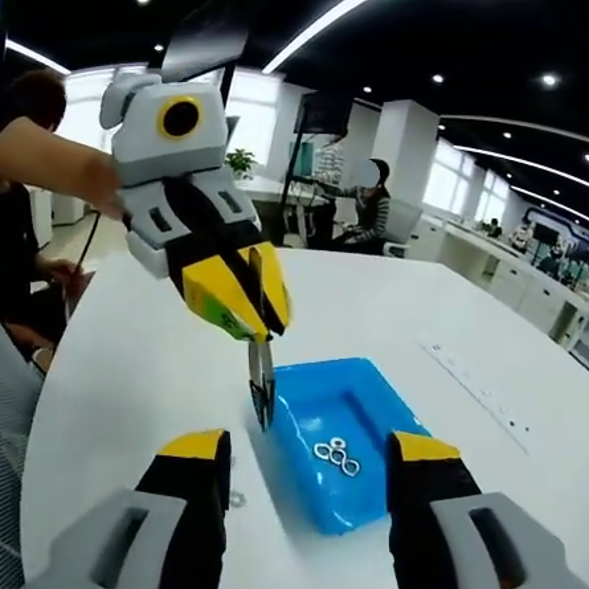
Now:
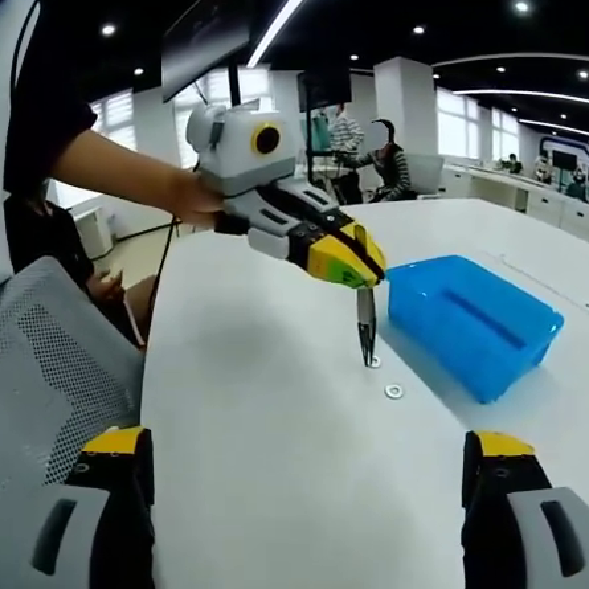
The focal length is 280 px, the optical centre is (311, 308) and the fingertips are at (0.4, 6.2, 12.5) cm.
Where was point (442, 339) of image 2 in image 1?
[302, 462]
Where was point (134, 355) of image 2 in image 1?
[32, 387]
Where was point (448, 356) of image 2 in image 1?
[304, 479]
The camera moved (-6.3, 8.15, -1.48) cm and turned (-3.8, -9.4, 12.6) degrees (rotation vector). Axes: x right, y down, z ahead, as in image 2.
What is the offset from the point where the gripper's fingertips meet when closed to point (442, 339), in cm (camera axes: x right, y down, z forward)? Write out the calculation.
Same point in image 1: (302, 462)
Lens distortion: too large to triangulate
Depth by eye ~ 22.6 cm
Right of the camera ~ 11.5 cm
Down from the camera ~ 2.7 cm
Offset = (right, down, depth) - fingertips = (11.5, 2.7, 22.6) - (0.4, 6.2, 12.5) = (11.1, -3.5, 10.1) cm
Is that point where the fingertips would close? no
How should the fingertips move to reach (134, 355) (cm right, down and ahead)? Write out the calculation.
Same point in image 1: (32, 387)
Lens distortion: too large to triangulate
Depth by eye ~ 25.7 cm
Right of the camera ~ -19.2 cm
Down from the camera ~ 5.1 cm
Offset = (right, down, depth) - fingertips = (-19.2, 5.1, 25.7) - (0.4, 6.2, 12.5) = (-19.6, -1.1, 13.2) cm
Is that point where the fingertips would close? no
